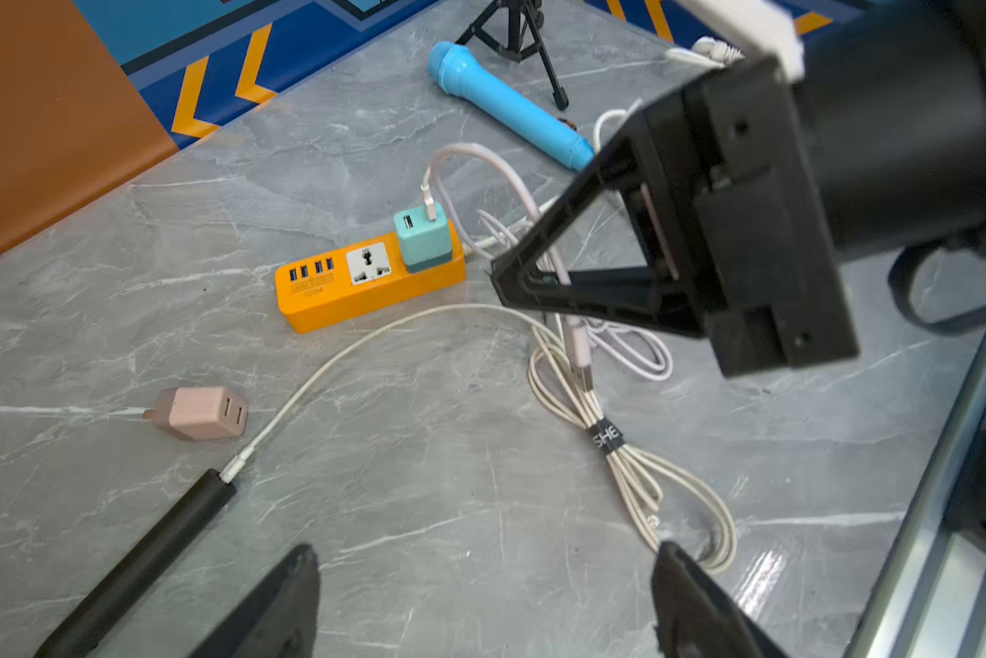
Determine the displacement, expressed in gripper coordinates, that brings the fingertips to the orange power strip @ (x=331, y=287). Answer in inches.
left 5.2 in, down 2.1 in and forward 10.7 in
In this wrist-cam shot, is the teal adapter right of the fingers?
no
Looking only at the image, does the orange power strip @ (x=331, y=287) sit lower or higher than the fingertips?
higher
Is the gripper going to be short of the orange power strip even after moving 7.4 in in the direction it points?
yes
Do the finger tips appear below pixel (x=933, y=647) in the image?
no
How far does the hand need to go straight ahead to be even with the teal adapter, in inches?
roughly 10.6 in
